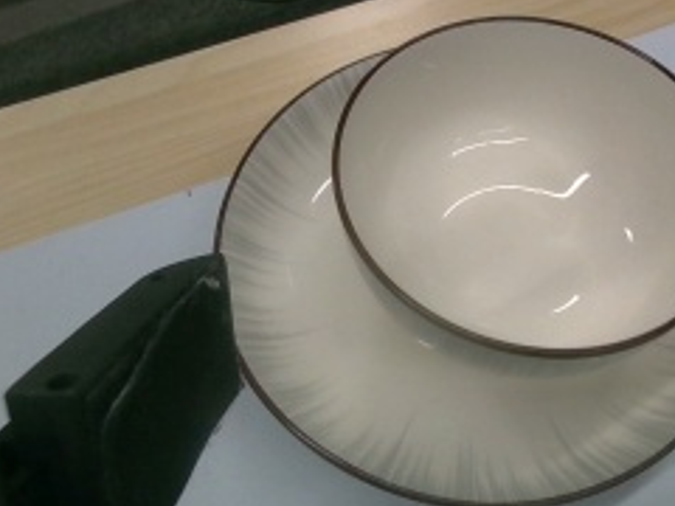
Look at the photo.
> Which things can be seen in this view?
There is a bowl, a plate, a dark gripper finger, and a pale surface with a light wood strip.
> The spot at (102, 299) or the spot at (302, 501), farther from camera?
spot at (102, 299)
> In the actual world, the spot at (547, 68) is how far from the white ribbed plate at (299, 254)? In mm, please.
108
> What's the distance between the spot at (102, 299) and the spot at (473, 82)? In mm, please.
155
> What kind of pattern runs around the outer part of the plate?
Grey streaks radiating outward
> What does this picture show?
A dark gripper finger touches the edge of a pale, dark-rimmed plate with a matching bowl sitting on it.
> How much depth separates the spot at (547, 68) from the white ribbed plate at (299, 254)? In mm, please.
37
